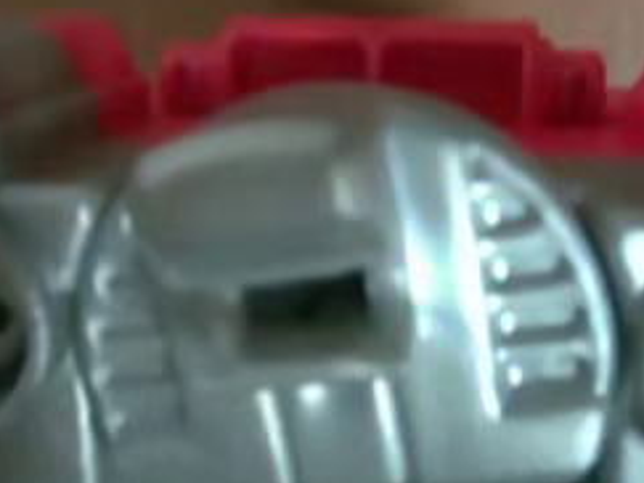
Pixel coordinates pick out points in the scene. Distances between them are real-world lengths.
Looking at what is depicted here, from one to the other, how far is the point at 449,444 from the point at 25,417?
0.110ft

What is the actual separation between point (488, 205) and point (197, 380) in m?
0.026

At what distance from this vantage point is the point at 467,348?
0.065 meters

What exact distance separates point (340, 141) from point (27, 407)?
3.2cm

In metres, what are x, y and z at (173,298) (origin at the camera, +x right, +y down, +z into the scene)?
(-0.011, 0.004, 0.066)

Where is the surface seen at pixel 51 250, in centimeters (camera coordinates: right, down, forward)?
(-2.1, 0.1, 6.8)

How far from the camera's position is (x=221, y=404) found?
6.8 centimetres

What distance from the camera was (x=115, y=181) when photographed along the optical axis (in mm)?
68

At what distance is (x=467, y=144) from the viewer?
0.207 feet

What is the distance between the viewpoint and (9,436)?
6.9cm

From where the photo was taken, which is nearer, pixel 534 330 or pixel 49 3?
pixel 534 330

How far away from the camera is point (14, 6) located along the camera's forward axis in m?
0.131

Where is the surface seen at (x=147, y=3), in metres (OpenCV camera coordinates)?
(-0.026, -0.035, 0.128)

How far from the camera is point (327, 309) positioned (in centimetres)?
6.7

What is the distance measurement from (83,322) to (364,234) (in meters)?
0.023

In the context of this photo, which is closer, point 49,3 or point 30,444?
point 30,444

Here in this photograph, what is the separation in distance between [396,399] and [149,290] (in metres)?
0.021

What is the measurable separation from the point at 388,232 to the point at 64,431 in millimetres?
30

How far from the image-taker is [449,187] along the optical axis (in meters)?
0.063

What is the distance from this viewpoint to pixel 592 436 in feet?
0.216
